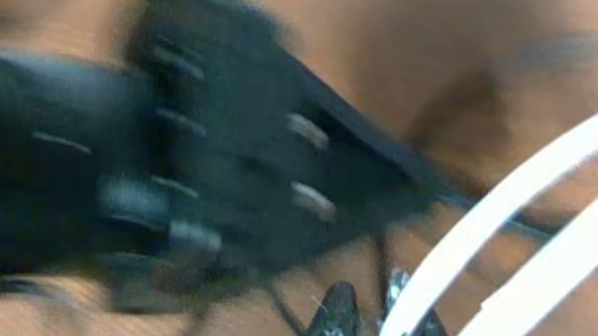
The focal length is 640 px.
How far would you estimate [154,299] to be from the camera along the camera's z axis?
168 mm

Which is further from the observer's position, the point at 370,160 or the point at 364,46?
the point at 364,46

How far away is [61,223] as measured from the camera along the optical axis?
0.490ft

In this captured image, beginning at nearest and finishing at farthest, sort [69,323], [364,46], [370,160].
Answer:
[370,160] < [364,46] < [69,323]

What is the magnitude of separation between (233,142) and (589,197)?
151mm

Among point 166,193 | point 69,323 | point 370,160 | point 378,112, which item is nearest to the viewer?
point 166,193

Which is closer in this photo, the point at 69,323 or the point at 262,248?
the point at 262,248

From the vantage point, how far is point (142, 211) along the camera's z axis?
0.517 feet

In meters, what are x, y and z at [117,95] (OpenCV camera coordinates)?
(-0.045, -0.019, 0.165)

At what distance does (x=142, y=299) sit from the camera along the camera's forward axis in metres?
0.17

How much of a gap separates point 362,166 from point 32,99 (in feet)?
0.32

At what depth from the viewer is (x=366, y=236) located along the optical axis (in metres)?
0.20

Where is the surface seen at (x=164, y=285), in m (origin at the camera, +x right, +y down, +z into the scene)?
(-0.032, 0.028, 0.163)

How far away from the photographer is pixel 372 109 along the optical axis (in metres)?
0.32

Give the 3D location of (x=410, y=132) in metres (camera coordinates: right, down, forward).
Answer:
(0.054, -0.017, 0.301)

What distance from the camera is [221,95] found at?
162mm

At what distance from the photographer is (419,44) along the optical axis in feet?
1.04

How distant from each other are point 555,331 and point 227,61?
0.16 m

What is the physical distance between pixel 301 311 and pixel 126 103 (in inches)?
6.57

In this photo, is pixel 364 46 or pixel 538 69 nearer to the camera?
pixel 538 69

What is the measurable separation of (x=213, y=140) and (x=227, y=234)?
0.02 metres

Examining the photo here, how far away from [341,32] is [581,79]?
0.461ft

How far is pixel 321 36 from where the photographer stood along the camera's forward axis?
36.2 centimetres
